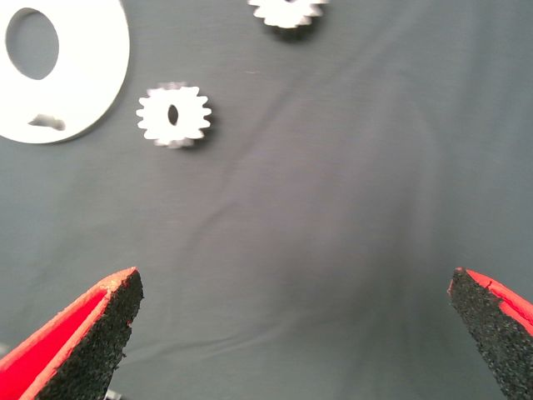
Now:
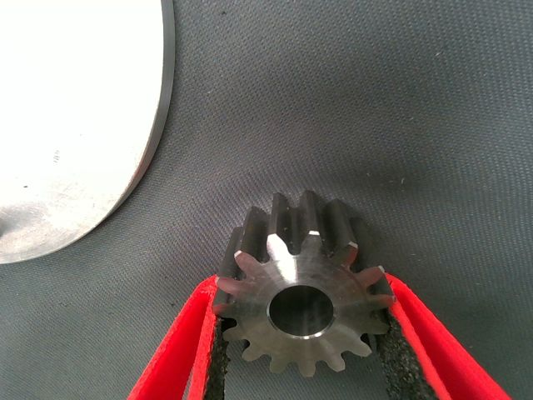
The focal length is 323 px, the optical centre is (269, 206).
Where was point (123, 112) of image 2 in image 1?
[113, 60]
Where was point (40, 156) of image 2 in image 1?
[84, 83]
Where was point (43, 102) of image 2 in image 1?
[86, 63]
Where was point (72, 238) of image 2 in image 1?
[94, 116]
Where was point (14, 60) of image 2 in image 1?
[77, 51]
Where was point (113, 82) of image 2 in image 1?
[109, 51]
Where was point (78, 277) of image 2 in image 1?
[97, 143]
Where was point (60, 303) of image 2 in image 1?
[88, 160]
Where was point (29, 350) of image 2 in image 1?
[73, 193]
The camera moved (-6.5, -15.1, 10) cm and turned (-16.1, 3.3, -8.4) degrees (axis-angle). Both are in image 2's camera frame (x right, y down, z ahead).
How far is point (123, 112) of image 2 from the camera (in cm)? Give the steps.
In image 1: (113, 60)
Lens distortion: small
Corrected for the turn = (113, 60) rotated by (16.1, -3.3, 8.4) degrees = (89, -107)
Disparity in y = -107 - 112 = -219 px
Pixels from centre = -107 - 206 = -313 px
Depth = (focal length * move down - pixels from centre * move ahead) / disparity = (323 * (-15.1) - (-313) * 10) / (-219) = (-4877.3 - (-3130)) / (-219) = -1747.3 / (-219) = 8.0 cm
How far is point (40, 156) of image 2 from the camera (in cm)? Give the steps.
In image 1: (84, 83)
Lens distortion: small
Corrected for the turn = (84, 83) rotated by (16.1, -3.3, 8.4) degrees = (52, -81)
Disparity in y = -81 - 156 = -237 px
Pixels from centre = -81 - 206 = -287 px
Depth = (focal length * move down - pixels from centre * move ahead) / disparity = (323 * (-15.1) - (-287) * 10) / (-237) = (-4877.3 - (-2870)) / (-237) = -2007.3 / (-237) = 8.5 cm
